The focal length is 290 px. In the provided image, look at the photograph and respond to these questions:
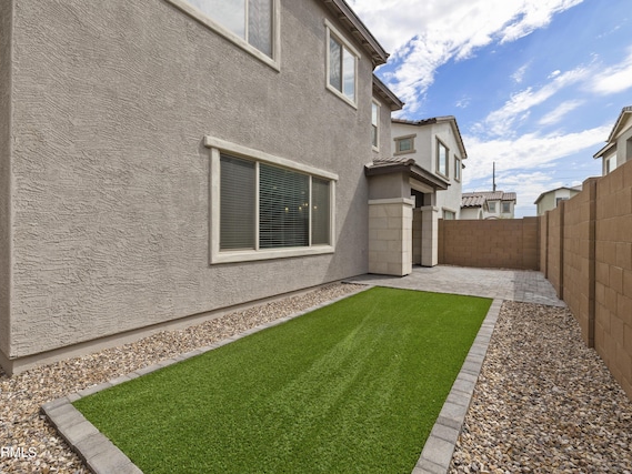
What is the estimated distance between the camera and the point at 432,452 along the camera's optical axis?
2.14 metres

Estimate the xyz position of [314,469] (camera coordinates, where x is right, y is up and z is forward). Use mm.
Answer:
(-8, -1585, 2010)

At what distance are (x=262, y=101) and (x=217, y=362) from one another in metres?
5.19

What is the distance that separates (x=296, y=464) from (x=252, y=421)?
0.63m

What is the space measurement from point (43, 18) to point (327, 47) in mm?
6522

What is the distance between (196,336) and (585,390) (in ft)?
16.1

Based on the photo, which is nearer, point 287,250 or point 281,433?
point 281,433

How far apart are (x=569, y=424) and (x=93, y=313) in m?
5.26

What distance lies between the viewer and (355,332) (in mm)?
4783

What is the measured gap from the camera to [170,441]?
2.28m

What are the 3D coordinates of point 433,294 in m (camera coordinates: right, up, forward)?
(2.92, -1.43, 7.35)

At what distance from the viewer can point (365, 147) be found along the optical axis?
33.8ft

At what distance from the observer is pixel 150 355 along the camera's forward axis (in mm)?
3915

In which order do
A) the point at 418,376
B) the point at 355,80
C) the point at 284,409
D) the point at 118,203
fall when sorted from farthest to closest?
the point at 355,80
the point at 118,203
the point at 418,376
the point at 284,409

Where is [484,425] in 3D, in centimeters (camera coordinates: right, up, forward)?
(141, -158, 248)

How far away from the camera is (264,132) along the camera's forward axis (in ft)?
20.8

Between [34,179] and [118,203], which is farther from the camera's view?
[118,203]

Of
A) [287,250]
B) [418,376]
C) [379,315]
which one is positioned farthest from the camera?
[287,250]

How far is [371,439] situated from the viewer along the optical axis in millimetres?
2309

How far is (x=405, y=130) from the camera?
57.3 feet

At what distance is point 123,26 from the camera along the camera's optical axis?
4135mm

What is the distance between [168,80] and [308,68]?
413 cm

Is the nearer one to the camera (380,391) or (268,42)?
(380,391)
